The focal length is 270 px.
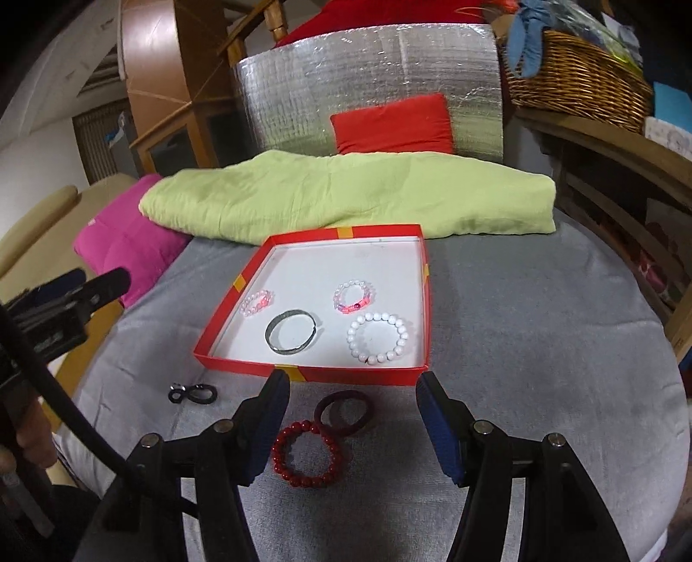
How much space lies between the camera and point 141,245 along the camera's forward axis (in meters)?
0.483

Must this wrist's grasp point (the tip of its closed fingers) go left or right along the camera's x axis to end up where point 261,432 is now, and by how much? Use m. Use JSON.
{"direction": "left", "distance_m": 0.031}

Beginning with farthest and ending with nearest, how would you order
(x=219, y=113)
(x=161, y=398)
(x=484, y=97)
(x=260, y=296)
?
(x=219, y=113)
(x=484, y=97)
(x=260, y=296)
(x=161, y=398)

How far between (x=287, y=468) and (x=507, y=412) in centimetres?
19.6

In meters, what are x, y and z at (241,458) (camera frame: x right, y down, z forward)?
(-0.033, 0.047, 0.066)

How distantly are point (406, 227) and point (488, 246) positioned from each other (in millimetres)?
139

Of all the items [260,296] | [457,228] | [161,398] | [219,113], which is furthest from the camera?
[219,113]

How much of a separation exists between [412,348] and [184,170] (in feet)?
2.271

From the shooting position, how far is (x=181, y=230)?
49.3cm

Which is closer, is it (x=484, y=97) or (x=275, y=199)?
(x=275, y=199)

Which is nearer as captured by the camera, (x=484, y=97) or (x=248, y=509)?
(x=248, y=509)

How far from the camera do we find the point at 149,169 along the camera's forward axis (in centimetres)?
82.8

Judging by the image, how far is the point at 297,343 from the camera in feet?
0.952

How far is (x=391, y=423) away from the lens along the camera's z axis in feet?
0.684

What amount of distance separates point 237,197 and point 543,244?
587 mm

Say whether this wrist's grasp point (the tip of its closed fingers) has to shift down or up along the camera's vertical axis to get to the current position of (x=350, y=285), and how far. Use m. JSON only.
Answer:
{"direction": "up", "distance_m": 0.062}

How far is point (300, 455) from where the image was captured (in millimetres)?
198

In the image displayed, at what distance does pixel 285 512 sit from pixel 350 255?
34.9 cm

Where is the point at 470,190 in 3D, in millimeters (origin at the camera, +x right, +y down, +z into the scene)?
(201, -193, 386)

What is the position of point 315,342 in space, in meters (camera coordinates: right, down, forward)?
(-0.039, 0.041, 0.288)

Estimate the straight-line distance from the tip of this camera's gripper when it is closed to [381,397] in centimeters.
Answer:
11.3

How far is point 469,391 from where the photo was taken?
0.216 m

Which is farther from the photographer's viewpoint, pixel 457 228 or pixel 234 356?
pixel 457 228

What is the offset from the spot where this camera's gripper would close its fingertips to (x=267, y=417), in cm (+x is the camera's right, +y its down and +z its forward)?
(-3.1, 0.4, -4.4)

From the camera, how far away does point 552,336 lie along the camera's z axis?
0.236 metres

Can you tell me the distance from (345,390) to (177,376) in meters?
0.228

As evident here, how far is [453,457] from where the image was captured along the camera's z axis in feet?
0.226
